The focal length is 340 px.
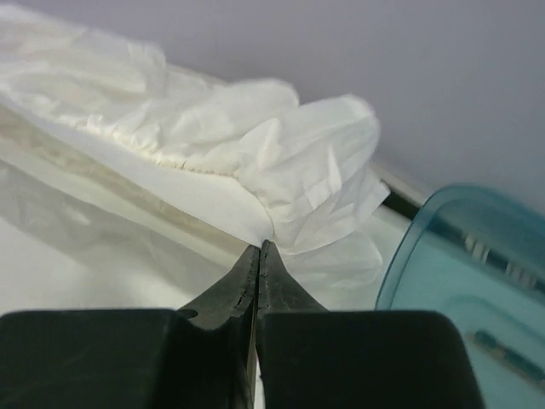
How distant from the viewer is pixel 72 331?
0.033 meters

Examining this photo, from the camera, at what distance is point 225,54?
38.9 centimetres

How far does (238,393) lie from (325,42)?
0.315 metres

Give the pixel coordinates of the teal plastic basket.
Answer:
[460,256]

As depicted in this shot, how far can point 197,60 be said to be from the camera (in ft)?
1.381

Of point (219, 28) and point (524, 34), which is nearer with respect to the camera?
point (524, 34)

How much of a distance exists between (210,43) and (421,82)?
236mm

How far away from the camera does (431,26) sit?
254mm

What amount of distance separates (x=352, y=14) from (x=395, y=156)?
16.7 centimetres

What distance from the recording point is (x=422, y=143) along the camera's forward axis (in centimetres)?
35.1

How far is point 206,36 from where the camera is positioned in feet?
1.245

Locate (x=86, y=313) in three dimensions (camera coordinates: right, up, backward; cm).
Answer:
(-1.9, -1.1, -3.4)

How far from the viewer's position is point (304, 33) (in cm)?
31.6

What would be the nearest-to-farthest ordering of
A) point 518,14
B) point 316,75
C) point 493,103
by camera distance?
point 518,14, point 493,103, point 316,75

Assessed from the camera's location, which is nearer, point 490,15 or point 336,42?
point 490,15

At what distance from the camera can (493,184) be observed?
0.345 metres

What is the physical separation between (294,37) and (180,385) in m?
0.344

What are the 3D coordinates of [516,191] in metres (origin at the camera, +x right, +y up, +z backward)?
(0.244, 0.016, -0.336)
